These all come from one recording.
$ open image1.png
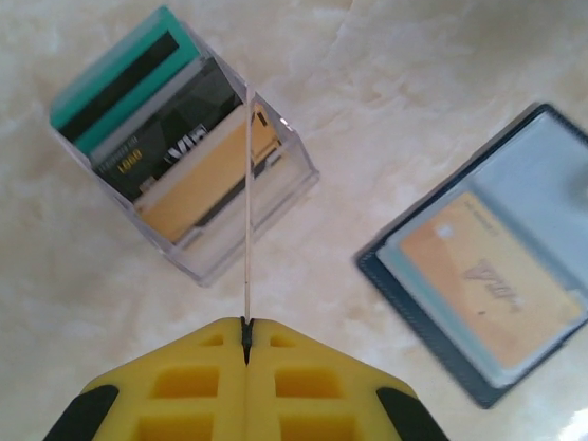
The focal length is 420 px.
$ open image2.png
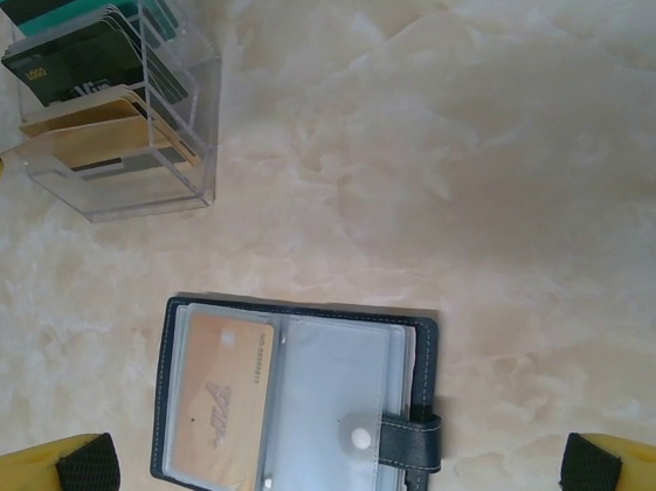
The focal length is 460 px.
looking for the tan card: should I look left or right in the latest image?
Left.
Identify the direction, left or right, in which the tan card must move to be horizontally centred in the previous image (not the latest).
Left.
